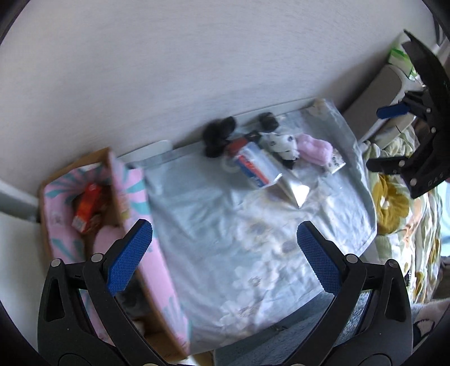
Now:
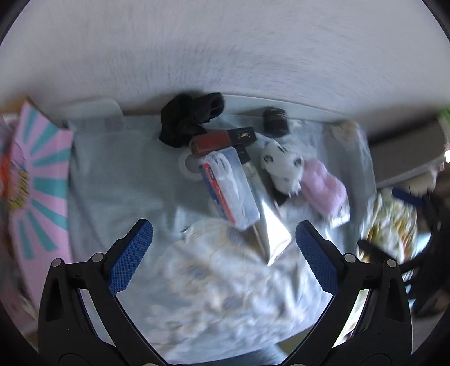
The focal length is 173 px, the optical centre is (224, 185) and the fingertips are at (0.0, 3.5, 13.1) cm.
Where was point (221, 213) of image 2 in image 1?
[258, 183]
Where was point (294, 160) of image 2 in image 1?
[287, 138]
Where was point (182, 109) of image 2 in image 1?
[214, 131]
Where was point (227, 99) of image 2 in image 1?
[236, 118]
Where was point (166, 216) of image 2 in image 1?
[227, 198]
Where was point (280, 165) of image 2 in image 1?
[281, 144]
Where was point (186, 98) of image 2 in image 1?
[213, 125]
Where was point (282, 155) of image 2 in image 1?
[279, 138]
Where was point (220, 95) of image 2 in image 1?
[232, 117]
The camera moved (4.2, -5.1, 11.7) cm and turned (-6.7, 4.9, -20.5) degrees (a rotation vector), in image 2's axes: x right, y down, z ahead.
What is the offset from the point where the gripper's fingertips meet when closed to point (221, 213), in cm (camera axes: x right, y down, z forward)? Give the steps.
Same point in image 1: (258, 183)
Lens distortion: small
With the camera's turn undone = (258, 183) rotated by (6.7, -4.9, 20.5) degrees = (245, 173)
Shift in y = 173 - 213 = -40 px
Pixels from centre = 173 - 185 = -12 px
Depth = (focal length * move down - pixels from centre * move ahead) / shift = (173 * (-5.1) - (-12) * 11.7) / (-40) = (-882.3 - (-140.4)) / (-40) = -741.9 / (-40) = 18.5 cm
Right of the camera = (x - centre x) * depth / focal length = (221 - 224) * 18.5 / 173 = -0.3 cm
Down from the camera = (y - centre y) * depth / focal length = (213 - 185) * 18.5 / 173 = 3.0 cm
From the fingertips = (right, down, depth) - fingertips = (-0.3, 3.0, 18.5) - (0.0, 3.5, 13.1) = (-0.3, -0.5, 5.4) cm
Between the fingers? no
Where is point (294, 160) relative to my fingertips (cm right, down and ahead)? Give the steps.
Same point in image 1: (287, 138)
Lens distortion: too large to triangulate
Estimated depth: about 19.5 cm
Right of the camera: about 8.4 cm
Down from the camera: about -3.0 cm
From the fingertips = (right, down, depth) - fingertips = (8.4, -3.0, 19.5) - (0.0, 3.5, 13.1) = (8.4, -6.5, 6.4) cm
Between the fingers? no
